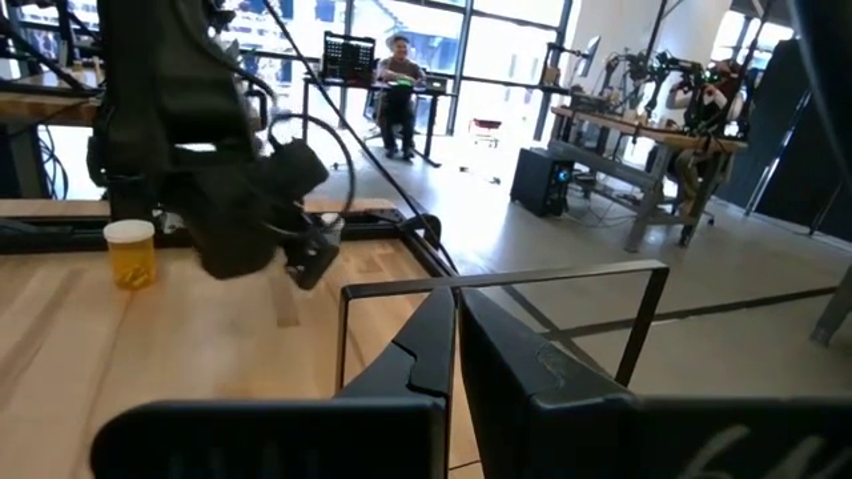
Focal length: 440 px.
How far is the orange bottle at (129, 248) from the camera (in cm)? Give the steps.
Actual span ~ 7.7 cm
Edge pixels: (127, 219), (132, 288)
Span in pixels = sqrt((132 - 127)**2 + (288 - 219)**2) = 69 px
Distance from the camera = focal length * actual span / span in pixels = 440 * 7.7 / 69 = 49.1 cm
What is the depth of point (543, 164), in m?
3.55
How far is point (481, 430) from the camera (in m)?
0.09
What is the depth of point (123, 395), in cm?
34.1
